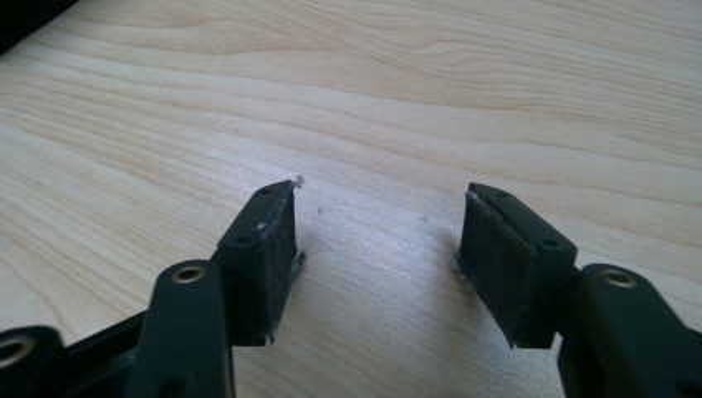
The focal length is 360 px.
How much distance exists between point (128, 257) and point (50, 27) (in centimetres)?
12.9

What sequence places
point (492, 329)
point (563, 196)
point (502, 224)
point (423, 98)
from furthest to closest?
point (423, 98)
point (563, 196)
point (492, 329)
point (502, 224)

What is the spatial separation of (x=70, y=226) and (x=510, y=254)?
4.92 inches

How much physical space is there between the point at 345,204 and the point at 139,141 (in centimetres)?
7.8

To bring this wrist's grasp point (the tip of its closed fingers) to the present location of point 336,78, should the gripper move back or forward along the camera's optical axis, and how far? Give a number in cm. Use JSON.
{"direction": "forward", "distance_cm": 3.1}

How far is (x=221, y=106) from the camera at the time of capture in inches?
5.34

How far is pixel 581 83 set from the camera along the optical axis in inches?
5.62

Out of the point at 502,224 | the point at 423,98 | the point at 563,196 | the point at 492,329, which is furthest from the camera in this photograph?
the point at 423,98

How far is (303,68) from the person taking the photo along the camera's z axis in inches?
5.77

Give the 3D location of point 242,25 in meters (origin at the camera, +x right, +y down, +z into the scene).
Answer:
(-0.048, -0.077, 0.161)

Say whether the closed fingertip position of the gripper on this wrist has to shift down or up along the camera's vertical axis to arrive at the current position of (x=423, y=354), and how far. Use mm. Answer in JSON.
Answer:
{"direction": "down", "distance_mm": 34}

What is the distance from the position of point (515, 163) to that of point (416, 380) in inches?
3.07

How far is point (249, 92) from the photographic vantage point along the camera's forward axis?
140mm

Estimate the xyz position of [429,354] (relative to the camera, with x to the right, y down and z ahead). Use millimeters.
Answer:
(20, 40, 93)

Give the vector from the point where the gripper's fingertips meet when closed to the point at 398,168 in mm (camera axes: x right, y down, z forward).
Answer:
(7, -17, 9)

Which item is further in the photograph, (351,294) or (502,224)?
(351,294)

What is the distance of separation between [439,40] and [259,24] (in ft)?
0.265

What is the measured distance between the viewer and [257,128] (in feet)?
0.428

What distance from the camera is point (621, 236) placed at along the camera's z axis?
0.360 feet

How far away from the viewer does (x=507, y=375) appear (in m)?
0.090

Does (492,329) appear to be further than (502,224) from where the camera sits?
Yes

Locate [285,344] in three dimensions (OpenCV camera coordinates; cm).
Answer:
(-1.7, 3.8, 9.4)

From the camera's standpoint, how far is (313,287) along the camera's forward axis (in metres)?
0.101

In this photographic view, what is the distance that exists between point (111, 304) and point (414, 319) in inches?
3.28

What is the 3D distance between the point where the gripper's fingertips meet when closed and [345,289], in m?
0.024

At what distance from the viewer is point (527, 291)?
66 millimetres
